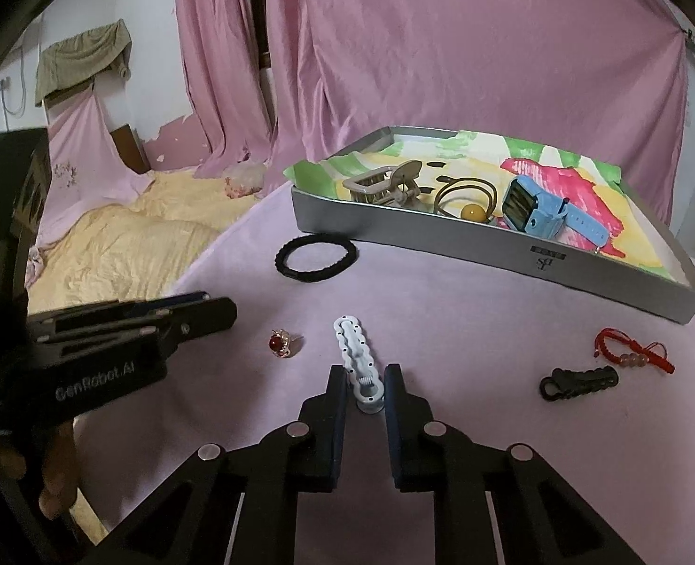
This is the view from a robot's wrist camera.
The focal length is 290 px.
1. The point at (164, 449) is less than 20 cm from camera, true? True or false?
True
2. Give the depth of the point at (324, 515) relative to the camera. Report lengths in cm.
8.1 cm
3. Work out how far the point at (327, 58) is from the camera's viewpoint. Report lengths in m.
0.734 m
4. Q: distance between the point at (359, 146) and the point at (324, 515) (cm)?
33.2 cm
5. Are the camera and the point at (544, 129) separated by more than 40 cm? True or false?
True
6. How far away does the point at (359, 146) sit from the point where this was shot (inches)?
12.1 in
